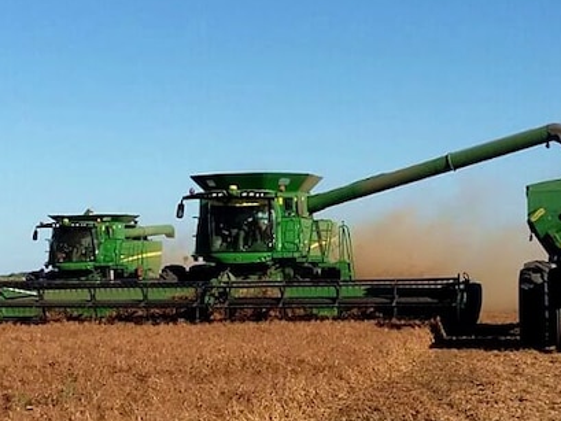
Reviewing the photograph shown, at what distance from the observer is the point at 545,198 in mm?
18497

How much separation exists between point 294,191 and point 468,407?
13.2 m

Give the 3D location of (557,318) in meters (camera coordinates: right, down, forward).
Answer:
(4.11, 1.61, 15.24)

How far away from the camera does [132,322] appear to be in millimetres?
20146

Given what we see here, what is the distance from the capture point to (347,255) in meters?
25.6

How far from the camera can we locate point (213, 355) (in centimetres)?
1355

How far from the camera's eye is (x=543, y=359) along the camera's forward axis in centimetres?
1444

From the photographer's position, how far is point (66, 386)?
11.0m

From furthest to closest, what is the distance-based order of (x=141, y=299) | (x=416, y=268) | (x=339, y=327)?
1. (x=416, y=268)
2. (x=141, y=299)
3. (x=339, y=327)

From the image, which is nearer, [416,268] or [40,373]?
[40,373]

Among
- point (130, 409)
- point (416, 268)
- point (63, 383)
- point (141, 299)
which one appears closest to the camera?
point (130, 409)

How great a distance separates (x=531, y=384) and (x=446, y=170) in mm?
12964

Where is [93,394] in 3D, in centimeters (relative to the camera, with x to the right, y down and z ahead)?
(-186, 184, 1042)

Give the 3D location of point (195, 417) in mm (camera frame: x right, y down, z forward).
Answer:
(-721, 1759, 8798)

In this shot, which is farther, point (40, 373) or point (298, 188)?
point (298, 188)

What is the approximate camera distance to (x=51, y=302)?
67.6 feet

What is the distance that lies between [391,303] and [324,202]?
251 inches

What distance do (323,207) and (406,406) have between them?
1445 centimetres

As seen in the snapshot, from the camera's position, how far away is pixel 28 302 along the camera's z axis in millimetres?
20611

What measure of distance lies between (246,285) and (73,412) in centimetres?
1067

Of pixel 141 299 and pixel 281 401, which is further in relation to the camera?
pixel 141 299

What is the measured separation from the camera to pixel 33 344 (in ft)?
51.5

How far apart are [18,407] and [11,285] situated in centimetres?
1216
